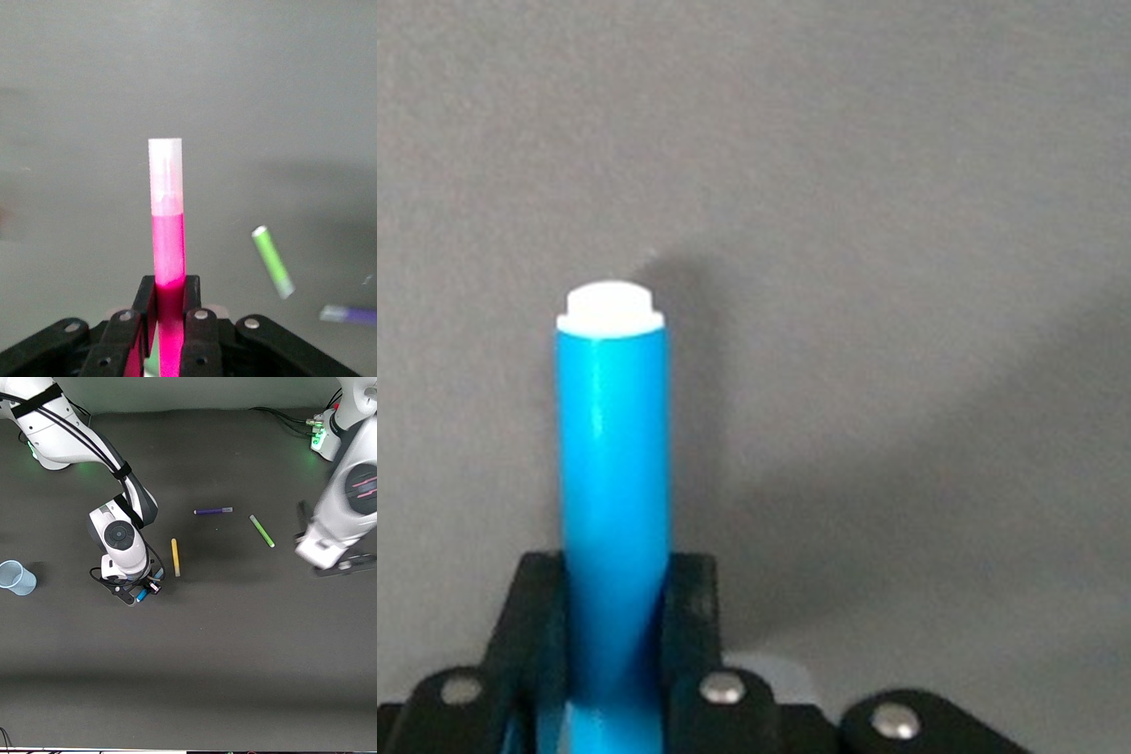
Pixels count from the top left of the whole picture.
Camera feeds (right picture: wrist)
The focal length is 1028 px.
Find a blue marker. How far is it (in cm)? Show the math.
Location: (610, 477)
Opposite edges: (571, 589), (661, 589)
Size in the image = 661 − 571 = 90 px
Real size ≈ 1.3 cm
Distance from the camera = focal length × real size ÷ size in the image = 1028 × 1.3 ÷ 90 = 14.8 cm
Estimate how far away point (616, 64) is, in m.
0.160
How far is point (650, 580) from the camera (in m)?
0.149
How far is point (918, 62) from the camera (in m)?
0.158
